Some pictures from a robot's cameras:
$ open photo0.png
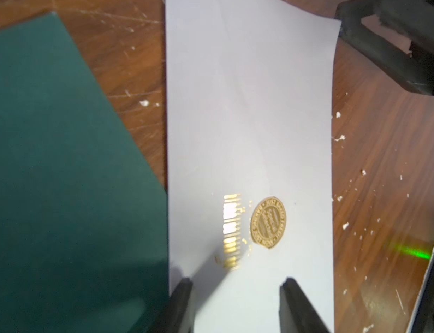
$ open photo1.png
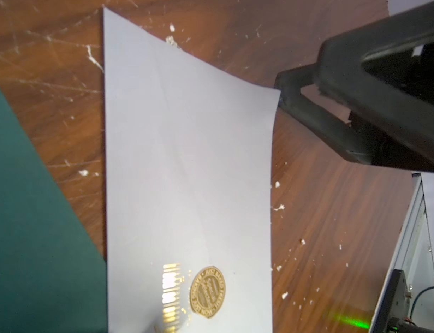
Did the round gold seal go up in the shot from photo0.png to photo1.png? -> no
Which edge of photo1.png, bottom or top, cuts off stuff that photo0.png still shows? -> bottom
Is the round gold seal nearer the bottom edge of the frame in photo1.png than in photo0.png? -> yes
